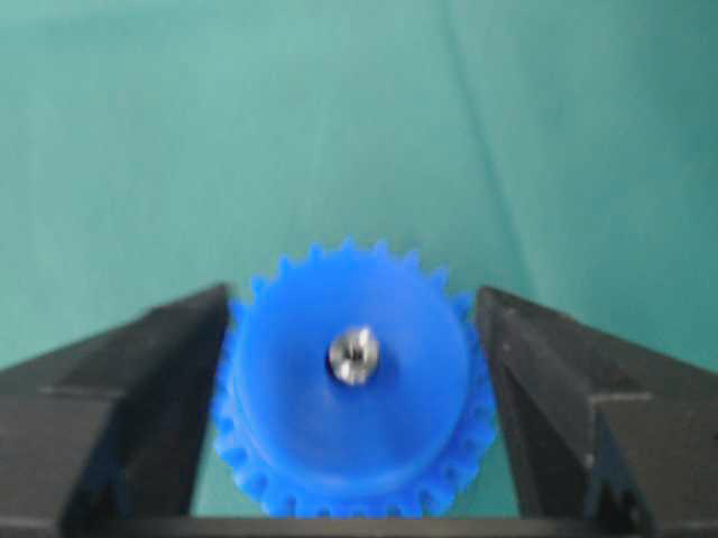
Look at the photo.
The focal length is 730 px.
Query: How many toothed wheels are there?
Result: There is one toothed wheel.
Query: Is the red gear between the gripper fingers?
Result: The gear there is blue, not red.
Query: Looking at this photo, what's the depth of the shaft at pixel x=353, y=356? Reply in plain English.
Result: Close to 177 millimetres.
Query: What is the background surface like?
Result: It is a plain green surface with a faint crease or edge running across it.
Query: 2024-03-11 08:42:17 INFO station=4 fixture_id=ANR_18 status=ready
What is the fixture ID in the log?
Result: It's ANR_18.
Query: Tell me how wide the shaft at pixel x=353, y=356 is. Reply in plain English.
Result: Close to 12 millimetres.
